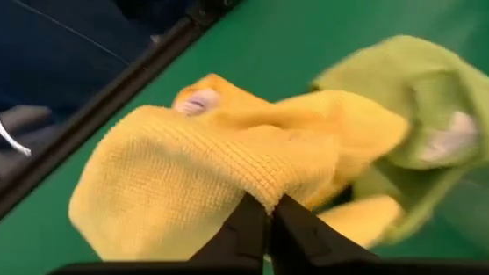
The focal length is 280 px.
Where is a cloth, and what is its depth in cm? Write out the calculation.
Pixel: (405, 73)
Edge pixels: (363, 49), (459, 177)
Apparent span = √((459 - 363)² + (177 - 49)²) = 160 px
Actual span ≈ 11.0 cm
Distance = focal length × actual span / apparent span = 280 × 11.0 / 160 = 19.2 cm
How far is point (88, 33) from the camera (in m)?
0.319
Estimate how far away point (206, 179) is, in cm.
10.3
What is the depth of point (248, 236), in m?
0.068
